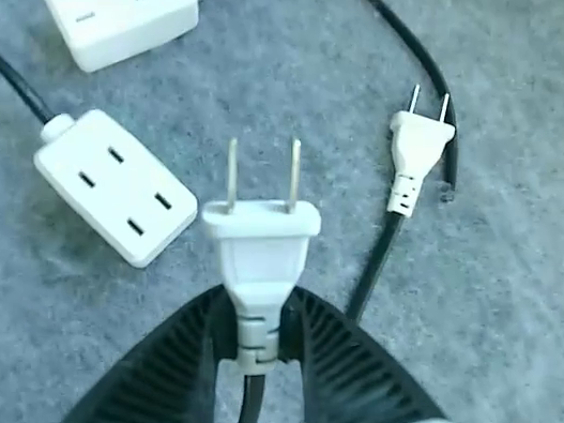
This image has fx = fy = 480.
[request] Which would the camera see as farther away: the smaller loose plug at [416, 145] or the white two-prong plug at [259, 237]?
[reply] smaller loose plug
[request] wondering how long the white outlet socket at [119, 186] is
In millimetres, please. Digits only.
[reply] 57
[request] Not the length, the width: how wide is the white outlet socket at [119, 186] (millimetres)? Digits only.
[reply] 30
